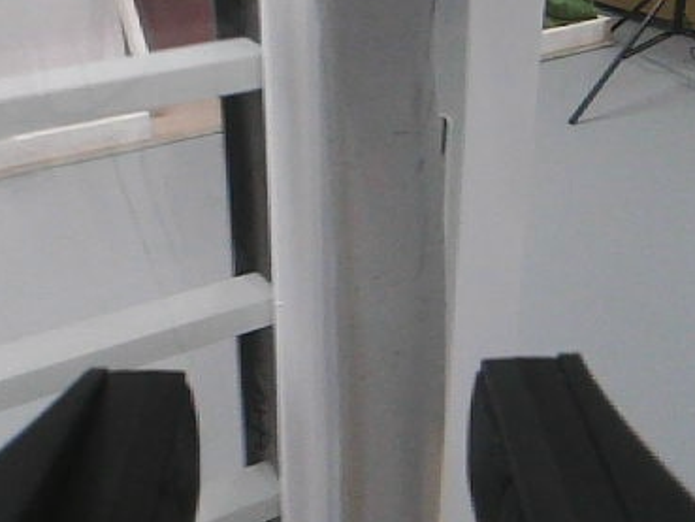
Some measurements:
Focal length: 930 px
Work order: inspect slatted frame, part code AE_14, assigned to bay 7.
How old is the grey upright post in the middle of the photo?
I can't tell the post's age from the photo.
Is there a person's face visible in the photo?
No, there isn't.
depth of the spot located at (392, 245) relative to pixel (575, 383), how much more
Estimated 11.1 centimetres.
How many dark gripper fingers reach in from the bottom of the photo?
Two fingers.
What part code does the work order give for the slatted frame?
The part code given is AE_14.
